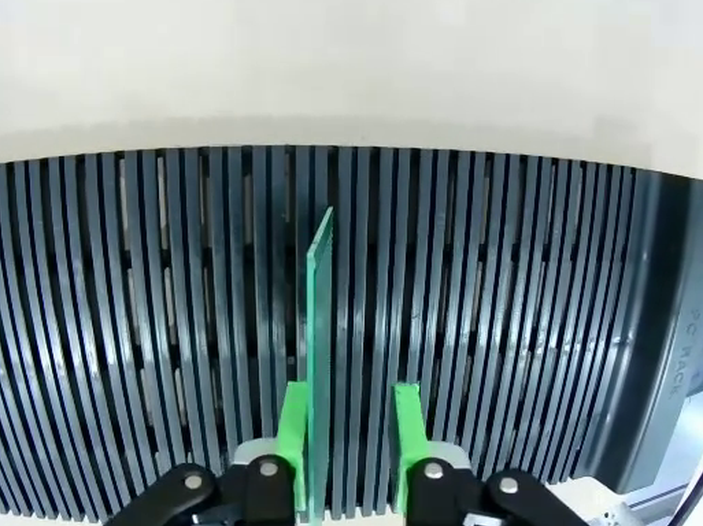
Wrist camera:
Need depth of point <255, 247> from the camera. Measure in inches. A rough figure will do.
7 in
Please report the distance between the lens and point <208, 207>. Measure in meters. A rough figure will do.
0.18 m
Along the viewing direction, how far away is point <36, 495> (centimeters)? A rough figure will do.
19 cm
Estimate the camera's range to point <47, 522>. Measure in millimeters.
215 mm
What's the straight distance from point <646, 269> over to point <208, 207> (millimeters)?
204 mm
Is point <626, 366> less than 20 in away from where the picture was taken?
yes
